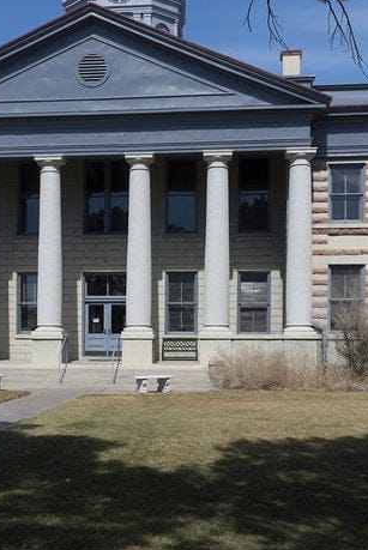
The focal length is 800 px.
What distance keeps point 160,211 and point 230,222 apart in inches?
114

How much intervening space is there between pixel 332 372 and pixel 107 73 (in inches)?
561

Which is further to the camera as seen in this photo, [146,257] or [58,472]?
[146,257]

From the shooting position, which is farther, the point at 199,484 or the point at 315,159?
the point at 315,159

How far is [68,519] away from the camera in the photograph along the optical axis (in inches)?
264

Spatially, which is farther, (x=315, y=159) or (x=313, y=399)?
(x=315, y=159)

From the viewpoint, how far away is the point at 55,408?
54.3 ft

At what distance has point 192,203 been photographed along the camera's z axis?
32.9 meters

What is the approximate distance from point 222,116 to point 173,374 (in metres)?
9.87

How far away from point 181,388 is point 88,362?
9008 millimetres

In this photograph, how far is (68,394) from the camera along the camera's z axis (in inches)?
801

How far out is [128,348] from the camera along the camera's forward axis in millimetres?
28737

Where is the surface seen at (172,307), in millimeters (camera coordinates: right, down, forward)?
(-507, 1330, 32341)

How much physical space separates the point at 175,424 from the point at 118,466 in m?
4.27

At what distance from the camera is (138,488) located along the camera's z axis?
8.12m

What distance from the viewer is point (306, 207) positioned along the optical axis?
29.7 meters

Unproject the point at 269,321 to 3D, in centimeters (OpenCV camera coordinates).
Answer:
(333, 188, 3188)

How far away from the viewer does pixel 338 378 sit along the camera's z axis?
79.2 ft

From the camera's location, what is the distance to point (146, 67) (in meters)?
30.7

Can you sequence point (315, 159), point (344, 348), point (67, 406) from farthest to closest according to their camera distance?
1. point (315, 159)
2. point (344, 348)
3. point (67, 406)

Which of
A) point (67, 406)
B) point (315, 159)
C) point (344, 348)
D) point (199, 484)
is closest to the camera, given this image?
point (199, 484)

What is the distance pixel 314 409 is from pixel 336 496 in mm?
8899

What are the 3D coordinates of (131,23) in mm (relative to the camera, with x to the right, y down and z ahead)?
(-2011, -9289, 30405)
